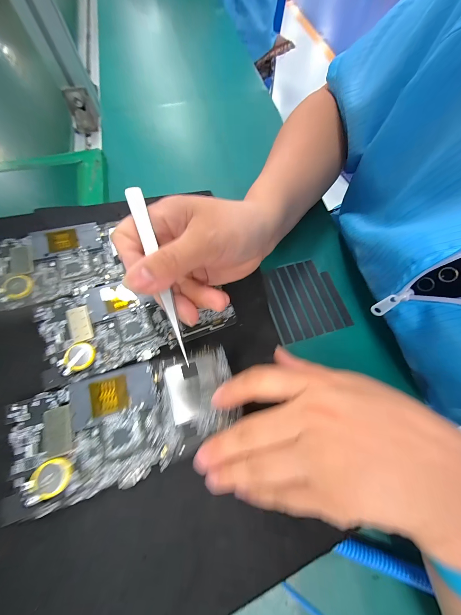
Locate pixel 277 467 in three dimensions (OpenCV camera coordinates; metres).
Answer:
(0.027, 0.091, 0.126)

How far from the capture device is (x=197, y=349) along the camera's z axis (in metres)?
0.191

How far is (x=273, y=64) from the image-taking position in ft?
3.018

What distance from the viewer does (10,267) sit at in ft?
0.622

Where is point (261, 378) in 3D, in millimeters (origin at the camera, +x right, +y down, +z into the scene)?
(21, 48, 148)

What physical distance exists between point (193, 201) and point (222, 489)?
19.6 cm

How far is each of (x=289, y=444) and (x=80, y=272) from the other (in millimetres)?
217

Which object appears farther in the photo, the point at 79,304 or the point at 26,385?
the point at 79,304

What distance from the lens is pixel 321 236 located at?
0.930 feet

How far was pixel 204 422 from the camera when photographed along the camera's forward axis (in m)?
0.171

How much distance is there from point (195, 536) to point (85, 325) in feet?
0.554

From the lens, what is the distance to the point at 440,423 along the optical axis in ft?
0.400

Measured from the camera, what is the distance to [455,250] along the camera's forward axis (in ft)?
0.412

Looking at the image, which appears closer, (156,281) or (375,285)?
(156,281)

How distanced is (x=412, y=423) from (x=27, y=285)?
0.290 m

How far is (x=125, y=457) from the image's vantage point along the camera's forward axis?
0.501 feet

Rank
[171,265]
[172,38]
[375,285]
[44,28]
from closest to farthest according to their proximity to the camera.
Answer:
[171,265]
[375,285]
[44,28]
[172,38]

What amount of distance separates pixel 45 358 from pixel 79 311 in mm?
42

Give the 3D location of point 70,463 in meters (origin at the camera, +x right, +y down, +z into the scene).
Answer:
(-0.105, 0.103, 0.145)

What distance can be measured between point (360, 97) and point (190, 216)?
0.206 meters

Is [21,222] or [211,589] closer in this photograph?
[211,589]

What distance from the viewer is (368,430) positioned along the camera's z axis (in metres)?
0.113

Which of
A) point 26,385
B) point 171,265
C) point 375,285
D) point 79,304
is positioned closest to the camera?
point 171,265
